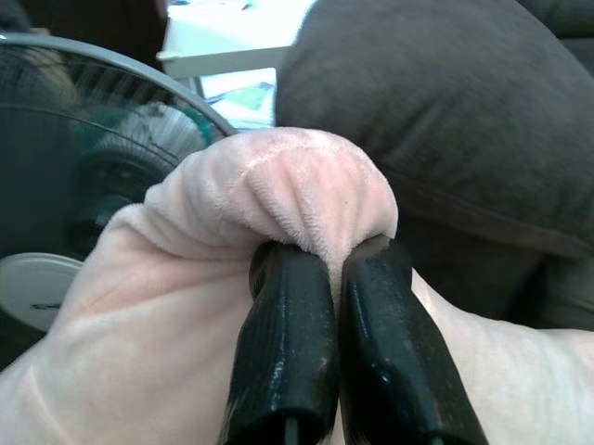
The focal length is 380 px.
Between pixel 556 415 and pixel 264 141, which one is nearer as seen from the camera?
pixel 264 141

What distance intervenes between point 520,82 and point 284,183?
0.20 metres

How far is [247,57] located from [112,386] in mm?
841

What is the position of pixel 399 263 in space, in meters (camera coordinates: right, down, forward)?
(0.020, 0.009, 0.076)

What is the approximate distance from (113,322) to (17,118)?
21.4 cm

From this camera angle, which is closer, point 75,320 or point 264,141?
point 264,141

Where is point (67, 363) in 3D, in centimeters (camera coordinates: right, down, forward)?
(-7.2, 4.5, 11.6)

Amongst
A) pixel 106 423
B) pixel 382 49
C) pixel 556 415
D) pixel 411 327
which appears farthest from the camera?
pixel 382 49

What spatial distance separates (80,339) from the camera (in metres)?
0.12

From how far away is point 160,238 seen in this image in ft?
0.38

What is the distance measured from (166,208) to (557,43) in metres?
0.28

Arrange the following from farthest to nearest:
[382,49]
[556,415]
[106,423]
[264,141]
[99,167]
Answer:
[99,167] → [382,49] → [556,415] → [106,423] → [264,141]

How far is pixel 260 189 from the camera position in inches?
3.08

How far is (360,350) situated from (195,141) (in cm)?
24.7

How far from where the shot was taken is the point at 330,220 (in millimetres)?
78

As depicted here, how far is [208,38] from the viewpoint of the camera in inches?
34.70

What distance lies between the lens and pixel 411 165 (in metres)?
0.21

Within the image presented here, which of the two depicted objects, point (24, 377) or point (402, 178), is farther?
point (402, 178)

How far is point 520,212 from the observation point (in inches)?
8.75

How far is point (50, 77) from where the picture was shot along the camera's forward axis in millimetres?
248

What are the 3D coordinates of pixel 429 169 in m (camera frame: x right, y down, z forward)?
(0.074, -0.028, 0.214)

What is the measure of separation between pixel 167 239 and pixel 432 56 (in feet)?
0.59

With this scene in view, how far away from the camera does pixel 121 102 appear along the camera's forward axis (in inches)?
10.35
